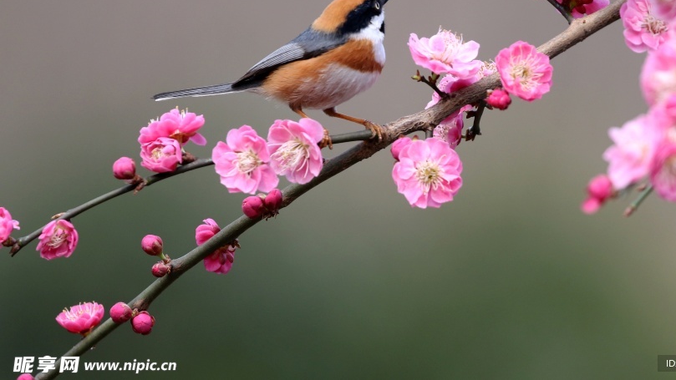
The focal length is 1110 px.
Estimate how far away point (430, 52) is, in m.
0.368
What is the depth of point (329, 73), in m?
0.426
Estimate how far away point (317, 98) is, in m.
0.429
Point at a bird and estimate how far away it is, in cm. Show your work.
Position in the image: (318, 62)
Opposite edges: (155, 99), (385, 31)
Size in pixels = sqrt((385 - 155)^2 + (99 - 31)^2) = 240 px
Real size: about 9.3 cm
Depth = focal length * real size / size in pixels = 1110 * 9.3 / 240 = 43.0 cm
